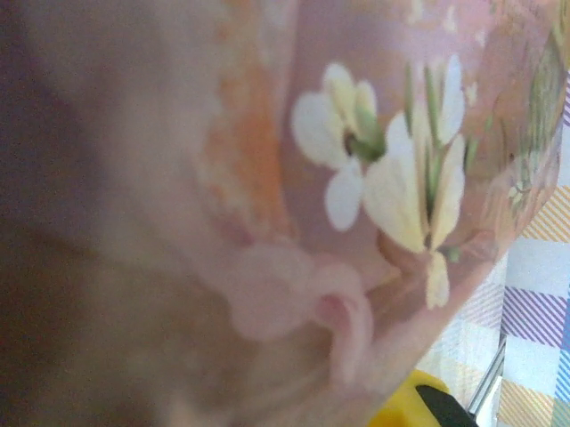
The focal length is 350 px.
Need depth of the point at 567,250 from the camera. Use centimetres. 53.3
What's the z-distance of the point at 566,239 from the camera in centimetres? 53.2
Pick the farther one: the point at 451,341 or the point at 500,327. point at 500,327
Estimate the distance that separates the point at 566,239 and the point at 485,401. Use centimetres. 27.9
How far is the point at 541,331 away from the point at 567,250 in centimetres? 14.4
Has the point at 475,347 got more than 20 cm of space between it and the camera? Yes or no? yes
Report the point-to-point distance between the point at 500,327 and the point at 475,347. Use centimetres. 15.4
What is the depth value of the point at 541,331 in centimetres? 57.2
